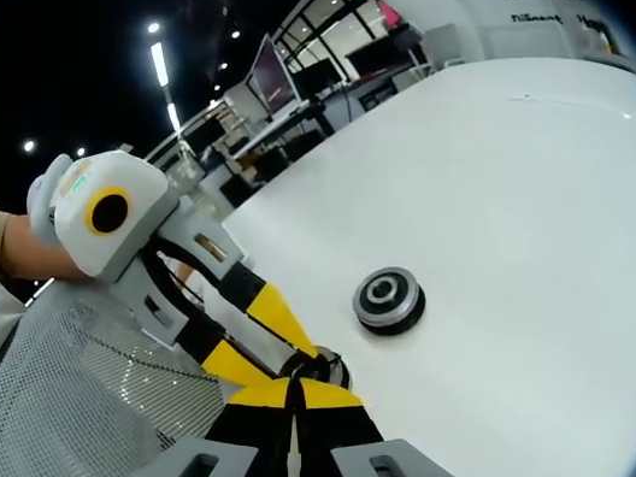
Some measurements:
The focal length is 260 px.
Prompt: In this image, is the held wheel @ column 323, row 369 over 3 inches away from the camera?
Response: yes

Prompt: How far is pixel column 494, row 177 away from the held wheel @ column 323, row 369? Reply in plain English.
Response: It comes to 8.7 inches.

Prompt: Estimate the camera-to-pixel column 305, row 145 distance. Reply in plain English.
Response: About 96.6 inches.

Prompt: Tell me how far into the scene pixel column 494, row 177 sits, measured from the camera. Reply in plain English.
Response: About 7.7 inches.

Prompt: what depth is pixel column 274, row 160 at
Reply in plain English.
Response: Roughly 127.6 inches from the viewpoint.

